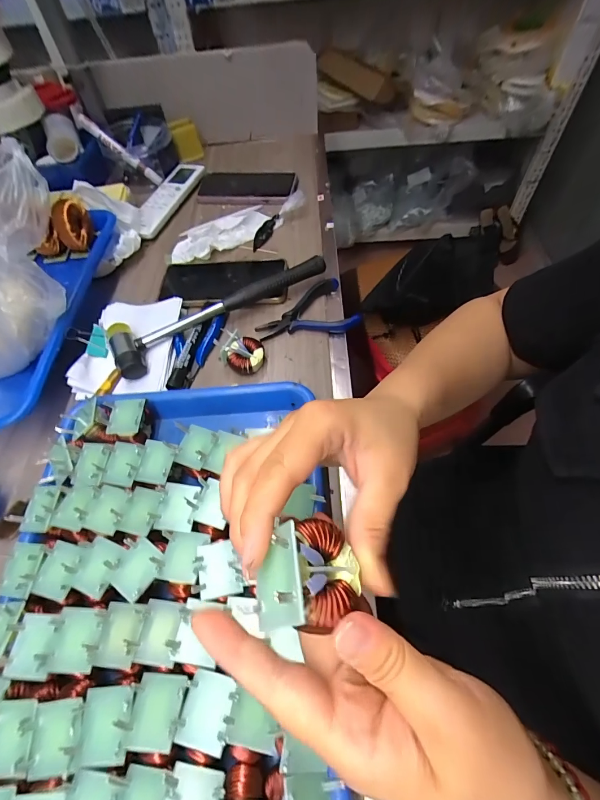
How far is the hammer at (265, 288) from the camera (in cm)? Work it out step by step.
Edge pixels: (109, 346), (323, 272)
Real size across the line of sight ≈ 27.1 cm
Size in pixels = √((323 - 109)² + (346 - 272)²) = 226 px
Focal length ≈ 360 px
Depth = focal length · real size / size in pixels = 360 · 27.1 / 226 = 43.2 cm
